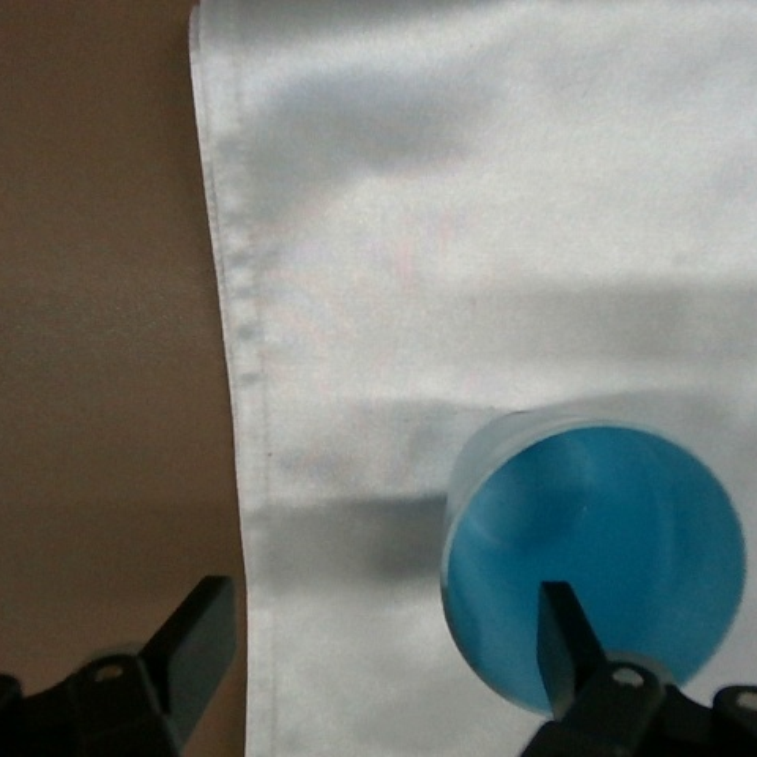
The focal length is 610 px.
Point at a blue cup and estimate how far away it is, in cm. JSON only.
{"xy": [603, 508], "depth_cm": 21.9}
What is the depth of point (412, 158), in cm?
21.1
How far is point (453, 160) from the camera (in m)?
0.213
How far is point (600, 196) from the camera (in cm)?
22.0
